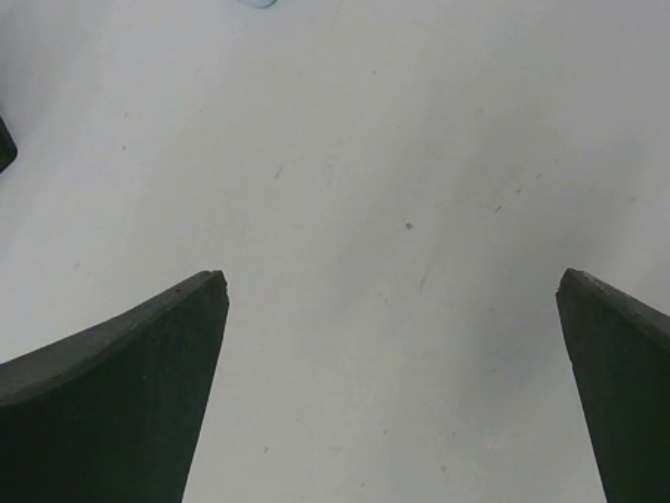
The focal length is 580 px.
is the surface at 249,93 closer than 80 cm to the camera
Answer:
yes
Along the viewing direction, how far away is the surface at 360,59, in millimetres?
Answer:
401 mm or so.
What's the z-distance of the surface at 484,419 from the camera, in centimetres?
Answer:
Close to 32.7 cm.
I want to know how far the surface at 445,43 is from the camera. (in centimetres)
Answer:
I'd estimate 37.8 cm.
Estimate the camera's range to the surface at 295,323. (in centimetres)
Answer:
About 38.6 cm from the camera.
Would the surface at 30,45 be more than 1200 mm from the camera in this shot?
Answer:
no
